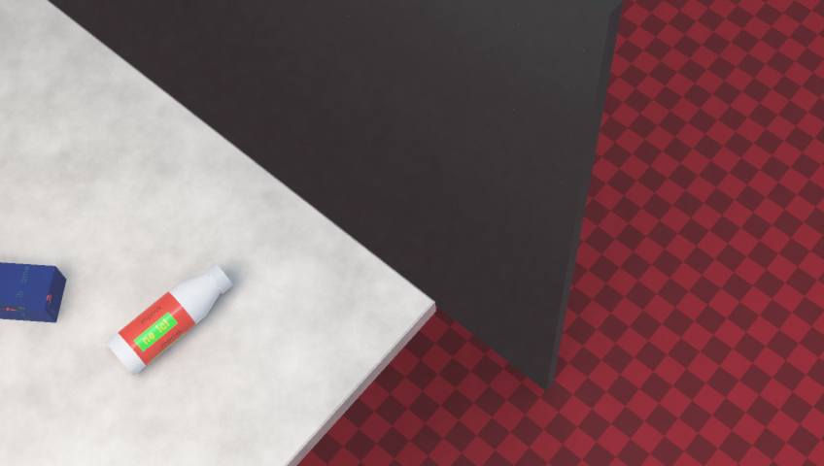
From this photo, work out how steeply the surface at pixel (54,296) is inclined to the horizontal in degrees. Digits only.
90
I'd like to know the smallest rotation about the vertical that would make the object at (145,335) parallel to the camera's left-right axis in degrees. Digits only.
43
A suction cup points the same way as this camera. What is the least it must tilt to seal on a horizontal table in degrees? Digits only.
25
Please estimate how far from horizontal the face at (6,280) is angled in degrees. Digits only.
0
